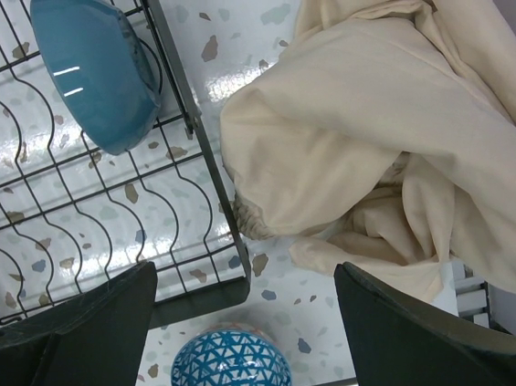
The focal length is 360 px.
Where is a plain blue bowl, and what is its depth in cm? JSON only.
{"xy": [97, 64], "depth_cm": 22.0}
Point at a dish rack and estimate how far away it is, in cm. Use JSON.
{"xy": [52, 214], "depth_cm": 36.8}
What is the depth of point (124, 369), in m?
0.111
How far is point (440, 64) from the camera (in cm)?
22.6
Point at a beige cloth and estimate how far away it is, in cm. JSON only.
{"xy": [373, 82], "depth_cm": 21.8}
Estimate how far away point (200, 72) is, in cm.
32.1
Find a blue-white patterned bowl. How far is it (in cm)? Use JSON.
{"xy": [231, 376], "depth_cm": 39.6}
